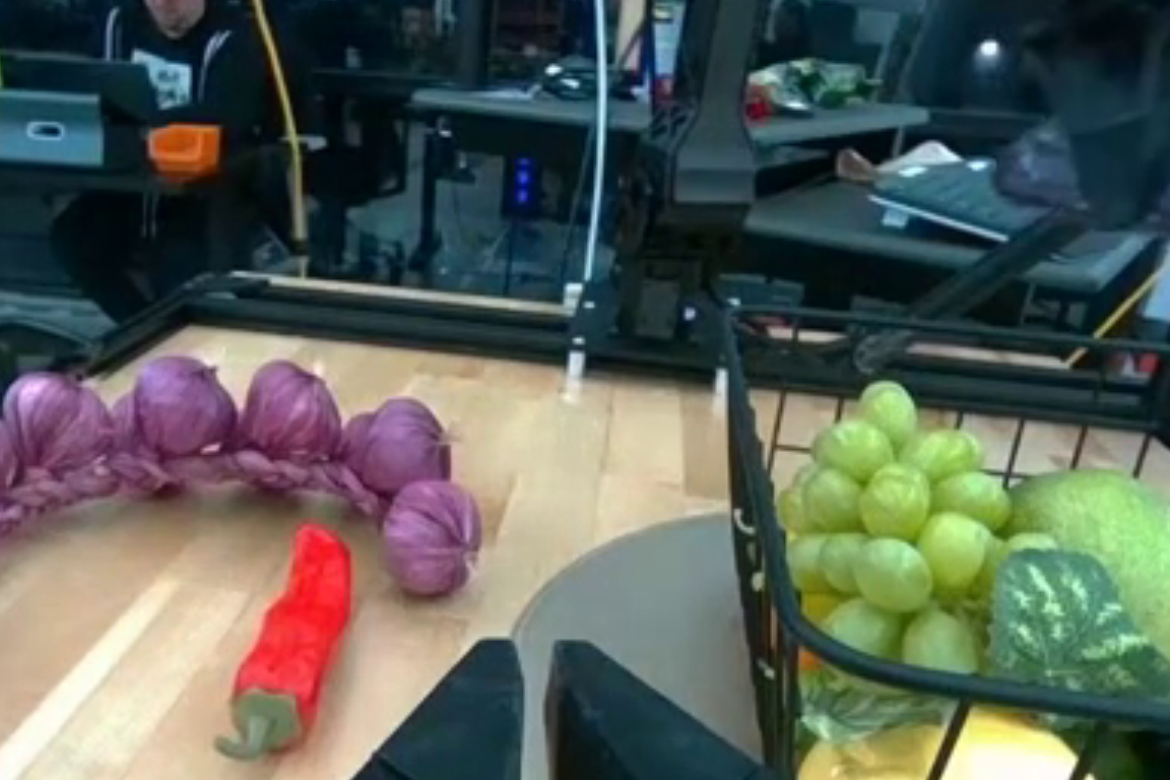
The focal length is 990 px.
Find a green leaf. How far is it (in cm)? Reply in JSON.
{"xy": [1067, 641], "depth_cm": 25.5}
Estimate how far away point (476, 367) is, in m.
0.813
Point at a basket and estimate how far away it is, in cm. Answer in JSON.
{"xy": [1116, 412], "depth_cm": 70.6}
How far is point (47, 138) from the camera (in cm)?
197.9
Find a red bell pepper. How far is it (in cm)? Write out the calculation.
Pixel: (284, 671)
Endpoints: (259, 636), (331, 660)
Size in the image = √((331 − 259)² + (660 − 636)²) = 76 px
Actual size ≈ 3.0 cm
Distance = focal length × actual size / size in the image = 990 × 3.0 / 76 = 39.1 cm
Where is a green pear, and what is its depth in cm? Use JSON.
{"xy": [1110, 519], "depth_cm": 29.1}
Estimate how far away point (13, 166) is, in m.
1.992
